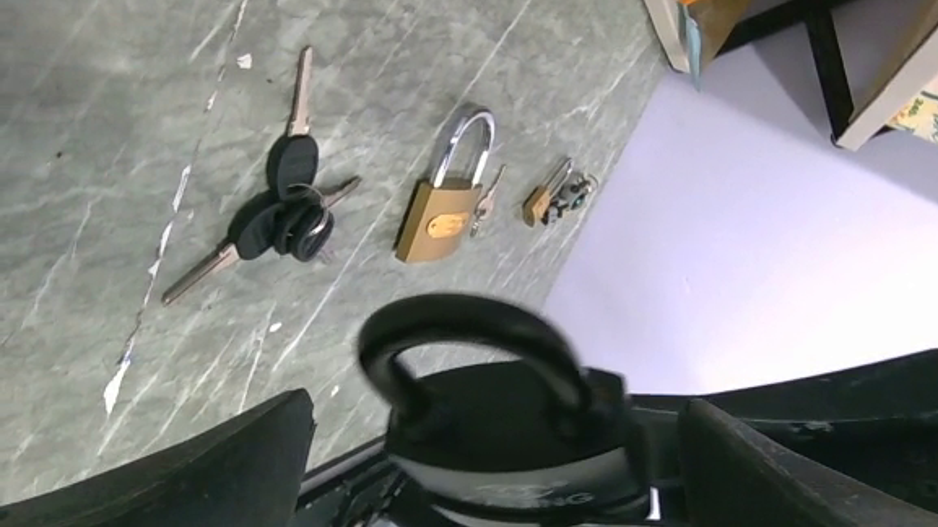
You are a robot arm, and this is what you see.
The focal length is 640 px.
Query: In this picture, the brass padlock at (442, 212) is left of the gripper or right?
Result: left
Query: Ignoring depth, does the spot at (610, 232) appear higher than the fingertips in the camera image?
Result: yes
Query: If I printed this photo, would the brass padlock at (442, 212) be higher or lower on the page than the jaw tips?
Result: higher
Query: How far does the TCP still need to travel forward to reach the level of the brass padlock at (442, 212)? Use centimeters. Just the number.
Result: 22.4
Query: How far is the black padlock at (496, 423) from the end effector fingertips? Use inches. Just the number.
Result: 0.7
